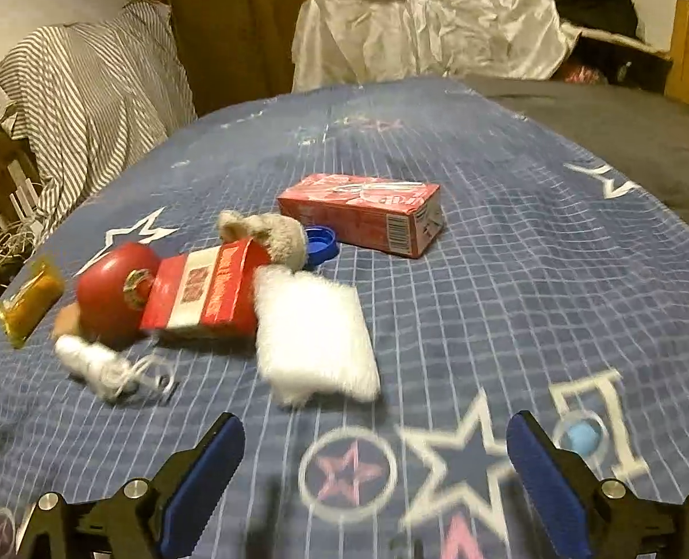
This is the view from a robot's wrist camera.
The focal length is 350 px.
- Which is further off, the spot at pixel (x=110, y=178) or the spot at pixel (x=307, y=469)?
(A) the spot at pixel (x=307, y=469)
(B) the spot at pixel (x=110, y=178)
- B
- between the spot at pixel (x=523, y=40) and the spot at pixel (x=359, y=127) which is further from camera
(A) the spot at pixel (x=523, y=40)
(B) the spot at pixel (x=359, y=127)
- A
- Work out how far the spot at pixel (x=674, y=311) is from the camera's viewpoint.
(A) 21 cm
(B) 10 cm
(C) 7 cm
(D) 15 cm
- D
